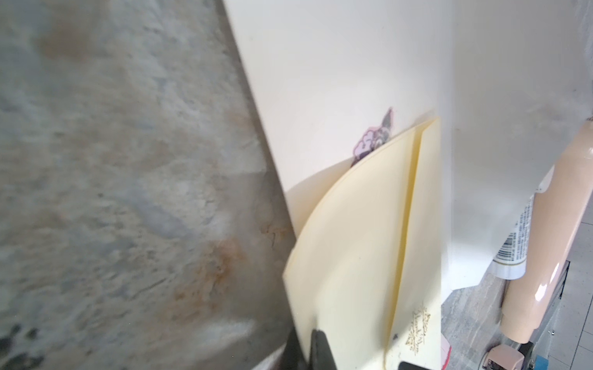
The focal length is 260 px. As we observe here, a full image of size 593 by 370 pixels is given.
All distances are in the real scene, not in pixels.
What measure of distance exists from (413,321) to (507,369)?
213 mm

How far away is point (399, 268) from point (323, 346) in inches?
2.52

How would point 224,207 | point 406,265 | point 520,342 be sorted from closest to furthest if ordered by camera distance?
point 224,207 → point 406,265 → point 520,342

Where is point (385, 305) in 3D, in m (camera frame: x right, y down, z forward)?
(0.044, 0.056, 0.126)

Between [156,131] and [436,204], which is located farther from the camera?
[436,204]

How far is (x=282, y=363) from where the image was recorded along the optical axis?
2.80 inches

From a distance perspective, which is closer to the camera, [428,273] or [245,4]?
[245,4]

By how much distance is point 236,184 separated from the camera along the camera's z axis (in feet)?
0.243

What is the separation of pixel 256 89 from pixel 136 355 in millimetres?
73

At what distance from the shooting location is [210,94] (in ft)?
0.214

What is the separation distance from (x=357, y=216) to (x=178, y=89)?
0.238ft

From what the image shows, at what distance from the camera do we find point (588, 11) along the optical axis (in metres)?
0.235

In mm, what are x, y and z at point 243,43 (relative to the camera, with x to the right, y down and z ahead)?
(-13, -33, 66)

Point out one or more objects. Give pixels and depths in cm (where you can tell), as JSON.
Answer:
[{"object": "letter", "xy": [505, 83]}, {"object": "pale yellow paper", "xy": [363, 243], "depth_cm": 10.7}, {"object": "envelope", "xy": [342, 43], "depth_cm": 8.1}]

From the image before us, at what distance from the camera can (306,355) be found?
0.078 meters

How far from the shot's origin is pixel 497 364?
0.869 feet

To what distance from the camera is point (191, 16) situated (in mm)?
60

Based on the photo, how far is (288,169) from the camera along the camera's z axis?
0.081 meters
